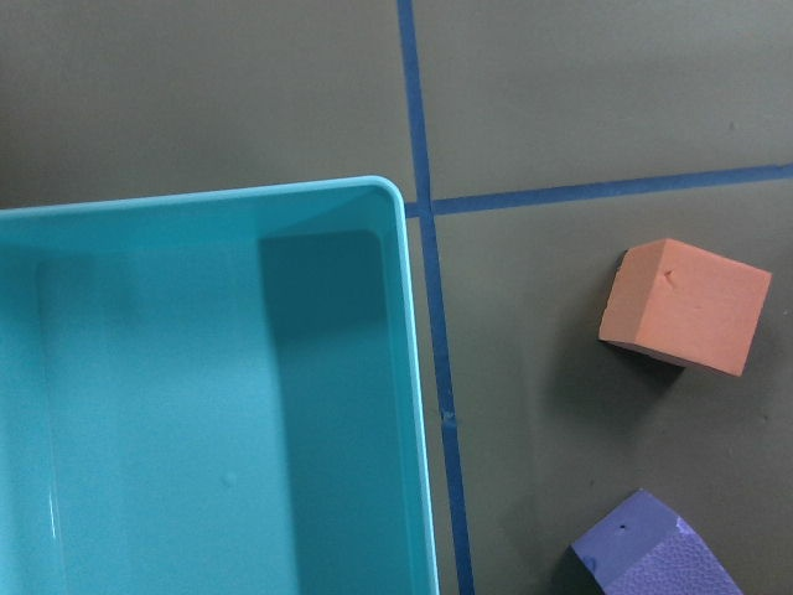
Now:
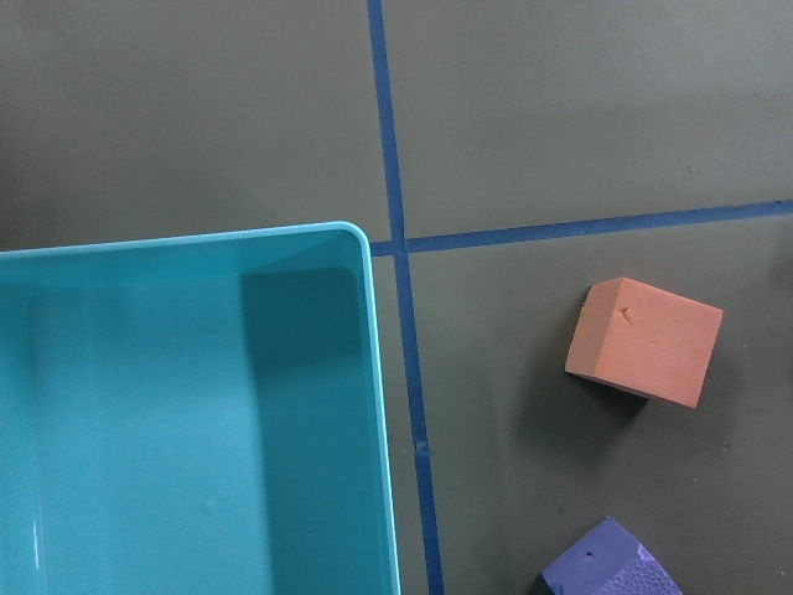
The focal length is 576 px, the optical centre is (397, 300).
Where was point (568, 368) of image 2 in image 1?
[602, 336]
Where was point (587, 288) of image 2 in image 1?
[624, 251]
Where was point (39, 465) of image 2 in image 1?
[51, 437]
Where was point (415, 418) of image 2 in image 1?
[442, 388]
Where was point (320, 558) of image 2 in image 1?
[344, 531]
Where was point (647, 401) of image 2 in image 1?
[683, 369]
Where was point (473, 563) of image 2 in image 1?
[502, 536]
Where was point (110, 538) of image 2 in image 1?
[128, 512]
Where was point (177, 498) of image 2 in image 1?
[196, 471]
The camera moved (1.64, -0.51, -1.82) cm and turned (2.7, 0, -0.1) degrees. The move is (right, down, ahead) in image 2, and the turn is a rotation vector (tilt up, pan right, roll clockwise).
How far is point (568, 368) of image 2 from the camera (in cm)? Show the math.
In image 1: (602, 336)
Lens distortion: small
With the camera's turn undone = (602, 336) rotated by (-2.7, 0, 0.1) degrees = (603, 364)
Parallax in x = 603 − 568 = 35 px
Pixels from centre = 603 − 397 = 206 px
Depth = (focal length × move right − pixels from centre × move ahead) ÷ parallax = (576 × 1.64 − 206 × (-1.82)) ÷ 35 = (944.64 − (-374.92)) ÷ 35 = 1319.56 ÷ 35 = 37.7 cm
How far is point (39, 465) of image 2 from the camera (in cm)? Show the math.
In image 1: (51, 437)
Lens distortion: small
With the camera's turn undone = (51, 437) rotated by (-2.7, 0, 0.1) degrees = (46, 465)
Parallax in x = 46 − 39 = 7 px, too small to triangulate
Depth by eye ≈ 37.6 cm
